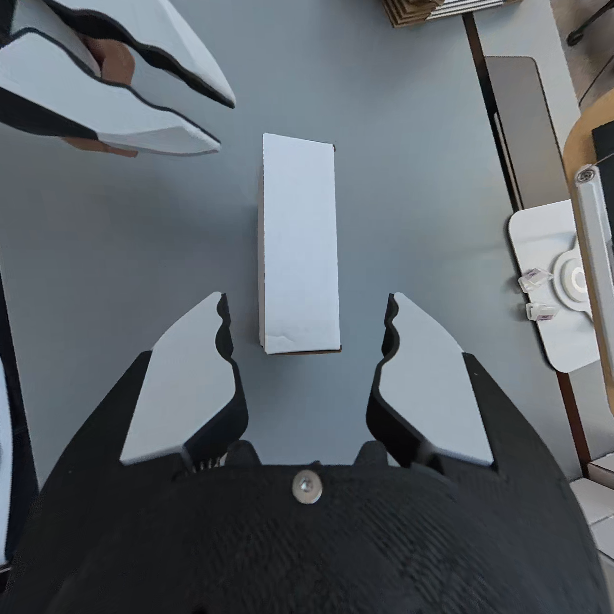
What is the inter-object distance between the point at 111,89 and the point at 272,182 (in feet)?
0.295

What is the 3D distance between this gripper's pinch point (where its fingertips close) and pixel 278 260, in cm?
4.2

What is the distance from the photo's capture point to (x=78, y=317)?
0.238 meters

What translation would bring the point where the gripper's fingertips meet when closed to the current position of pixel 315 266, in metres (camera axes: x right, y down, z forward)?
(0.006, -0.020, 0.034)

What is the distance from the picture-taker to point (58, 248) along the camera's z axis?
0.239 m

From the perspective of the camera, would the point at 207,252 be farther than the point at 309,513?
Yes

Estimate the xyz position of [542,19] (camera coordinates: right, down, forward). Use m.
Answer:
(0.366, -0.446, 0.400)

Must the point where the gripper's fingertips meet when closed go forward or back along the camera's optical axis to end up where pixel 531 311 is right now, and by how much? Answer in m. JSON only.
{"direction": "forward", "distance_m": 0.192}

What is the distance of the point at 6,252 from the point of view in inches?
9.07

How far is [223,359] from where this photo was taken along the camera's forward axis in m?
0.084

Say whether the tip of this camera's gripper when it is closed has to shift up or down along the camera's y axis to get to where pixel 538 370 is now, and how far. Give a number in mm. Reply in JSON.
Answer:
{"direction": "down", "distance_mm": 91}

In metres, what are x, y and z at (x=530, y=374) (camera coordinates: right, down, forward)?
(0.292, 0.088, 0.337)

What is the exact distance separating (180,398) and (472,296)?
1.179 ft

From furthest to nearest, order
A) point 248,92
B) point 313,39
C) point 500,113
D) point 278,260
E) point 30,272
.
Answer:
1. point 500,113
2. point 313,39
3. point 248,92
4. point 30,272
5. point 278,260

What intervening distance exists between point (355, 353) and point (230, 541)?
0.844 ft

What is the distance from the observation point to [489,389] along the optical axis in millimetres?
74

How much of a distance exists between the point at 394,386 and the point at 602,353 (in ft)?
1.051

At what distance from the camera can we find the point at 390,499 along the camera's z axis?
0.158 ft

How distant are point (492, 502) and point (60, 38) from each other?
0.251 m

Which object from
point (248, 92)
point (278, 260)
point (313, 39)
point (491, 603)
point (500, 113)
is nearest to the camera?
point (491, 603)

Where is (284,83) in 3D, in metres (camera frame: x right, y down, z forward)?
(-0.026, -0.261, 0.301)

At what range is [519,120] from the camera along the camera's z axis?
0.373 m

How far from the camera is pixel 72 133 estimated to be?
0.120m

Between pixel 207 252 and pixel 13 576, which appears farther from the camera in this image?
pixel 207 252

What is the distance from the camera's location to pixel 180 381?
0.250 ft

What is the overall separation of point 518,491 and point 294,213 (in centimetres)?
17.1
